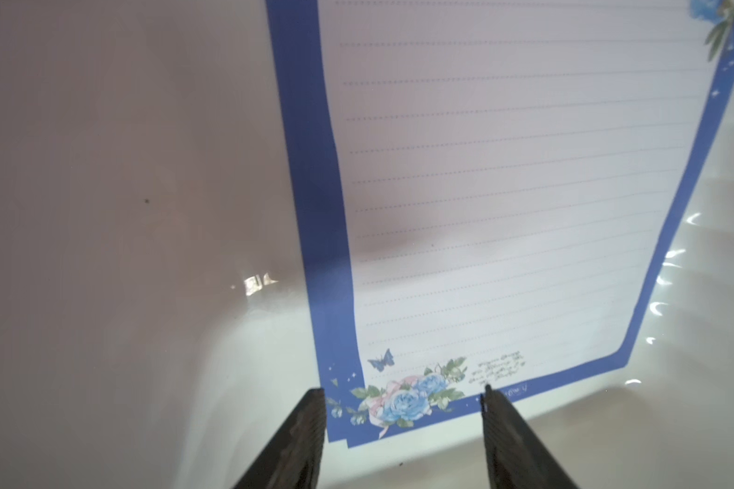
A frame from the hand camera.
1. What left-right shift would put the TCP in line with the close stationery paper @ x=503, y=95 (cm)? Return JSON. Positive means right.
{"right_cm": 3.4}
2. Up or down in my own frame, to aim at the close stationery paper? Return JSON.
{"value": "up"}
